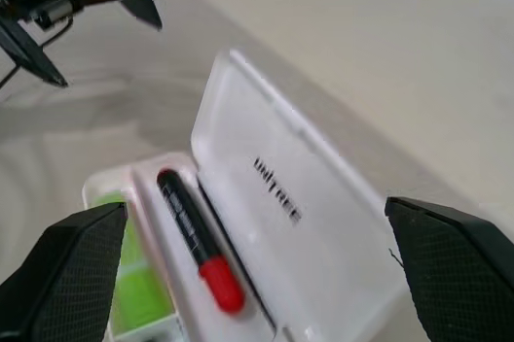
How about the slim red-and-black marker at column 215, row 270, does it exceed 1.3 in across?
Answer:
no
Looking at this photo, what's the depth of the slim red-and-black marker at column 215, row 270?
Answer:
It's roughly 22.3 cm from the lens.
